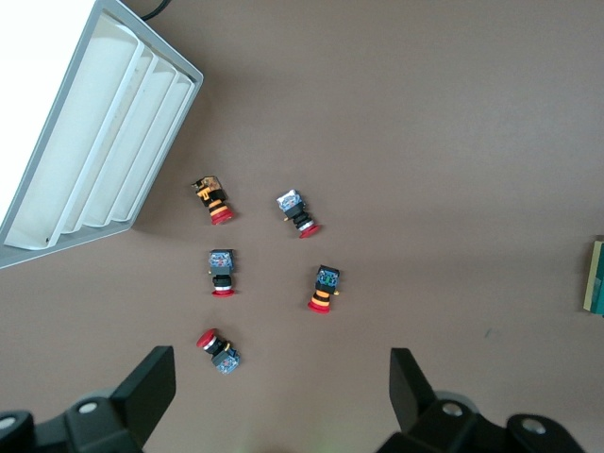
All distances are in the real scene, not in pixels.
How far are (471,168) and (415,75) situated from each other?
6.89 inches

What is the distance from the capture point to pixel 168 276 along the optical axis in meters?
0.642

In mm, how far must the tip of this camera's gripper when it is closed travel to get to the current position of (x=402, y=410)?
57

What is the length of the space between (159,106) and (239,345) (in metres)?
0.420

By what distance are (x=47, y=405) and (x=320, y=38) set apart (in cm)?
82.3

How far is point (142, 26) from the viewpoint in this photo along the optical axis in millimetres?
380

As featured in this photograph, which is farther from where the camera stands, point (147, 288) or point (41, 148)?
point (147, 288)

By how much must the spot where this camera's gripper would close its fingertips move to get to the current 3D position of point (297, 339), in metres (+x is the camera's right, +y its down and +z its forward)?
(-0.003, 0.132, 0.490)

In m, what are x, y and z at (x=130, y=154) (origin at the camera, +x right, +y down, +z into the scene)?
(-0.245, -0.107, 0.512)

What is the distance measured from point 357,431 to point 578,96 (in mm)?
687

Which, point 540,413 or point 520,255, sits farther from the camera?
point 540,413

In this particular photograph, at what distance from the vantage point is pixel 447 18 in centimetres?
56.5

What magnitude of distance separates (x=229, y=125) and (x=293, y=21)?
0.191 m

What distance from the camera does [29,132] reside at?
32.8 centimetres

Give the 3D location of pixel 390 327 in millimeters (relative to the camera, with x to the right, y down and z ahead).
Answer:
(151, 172, 646)

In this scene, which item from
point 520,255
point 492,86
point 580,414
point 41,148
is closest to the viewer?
point 41,148

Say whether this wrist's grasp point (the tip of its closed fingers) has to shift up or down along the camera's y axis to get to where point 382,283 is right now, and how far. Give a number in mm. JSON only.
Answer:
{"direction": "down", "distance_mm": 30}

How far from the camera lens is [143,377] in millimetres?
124

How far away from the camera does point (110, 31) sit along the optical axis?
35.4cm

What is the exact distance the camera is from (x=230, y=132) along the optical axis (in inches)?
23.63

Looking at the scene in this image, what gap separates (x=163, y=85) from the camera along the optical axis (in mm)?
497

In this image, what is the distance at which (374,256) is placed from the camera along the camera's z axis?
24.66 inches

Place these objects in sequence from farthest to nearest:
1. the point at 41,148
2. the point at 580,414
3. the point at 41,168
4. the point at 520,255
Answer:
the point at 580,414, the point at 520,255, the point at 41,168, the point at 41,148

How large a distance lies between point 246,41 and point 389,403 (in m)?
0.671

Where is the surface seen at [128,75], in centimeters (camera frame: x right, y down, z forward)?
(-19.5, -17.3, 40.3)

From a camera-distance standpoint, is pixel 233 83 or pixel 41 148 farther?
pixel 233 83

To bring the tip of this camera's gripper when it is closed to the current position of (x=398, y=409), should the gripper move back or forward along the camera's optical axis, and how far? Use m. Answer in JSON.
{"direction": "back", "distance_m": 0.030}
